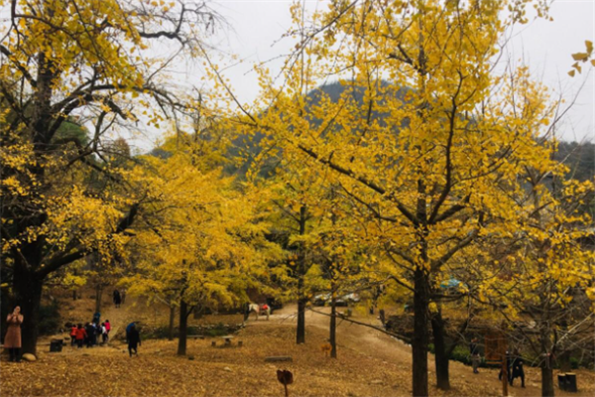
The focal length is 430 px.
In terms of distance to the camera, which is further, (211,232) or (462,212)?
(211,232)

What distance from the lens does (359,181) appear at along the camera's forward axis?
546 cm

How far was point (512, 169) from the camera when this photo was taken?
482cm

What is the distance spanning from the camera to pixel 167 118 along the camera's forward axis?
8359mm

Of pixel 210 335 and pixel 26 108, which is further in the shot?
pixel 210 335

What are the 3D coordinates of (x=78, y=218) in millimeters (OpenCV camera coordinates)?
(-3804, 354, 7555)

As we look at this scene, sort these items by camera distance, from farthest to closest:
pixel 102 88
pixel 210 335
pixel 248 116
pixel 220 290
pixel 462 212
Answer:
pixel 210 335 > pixel 220 290 > pixel 102 88 > pixel 462 212 > pixel 248 116

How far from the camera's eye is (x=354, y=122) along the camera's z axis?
559cm

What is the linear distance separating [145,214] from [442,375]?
9022 millimetres

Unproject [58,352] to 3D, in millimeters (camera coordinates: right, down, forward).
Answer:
(-8465, 5451, 15352)

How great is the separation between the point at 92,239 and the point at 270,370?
6145 millimetres

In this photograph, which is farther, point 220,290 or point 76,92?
point 220,290

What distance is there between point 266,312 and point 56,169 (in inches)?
678

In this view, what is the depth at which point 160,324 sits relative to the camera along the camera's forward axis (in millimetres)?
23859

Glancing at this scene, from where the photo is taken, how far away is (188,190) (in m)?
8.97

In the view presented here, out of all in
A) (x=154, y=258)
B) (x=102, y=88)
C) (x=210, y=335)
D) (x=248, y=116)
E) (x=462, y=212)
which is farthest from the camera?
(x=210, y=335)

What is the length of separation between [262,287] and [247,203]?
718 cm

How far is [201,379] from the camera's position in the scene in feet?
29.0

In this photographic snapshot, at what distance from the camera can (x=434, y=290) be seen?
745 cm

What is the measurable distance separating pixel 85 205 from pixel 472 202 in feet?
19.9

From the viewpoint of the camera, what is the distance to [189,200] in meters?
8.59

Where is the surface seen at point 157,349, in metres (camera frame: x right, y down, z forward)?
(-5.47, 5.90, 16.94)

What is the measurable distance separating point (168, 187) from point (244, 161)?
3211 mm
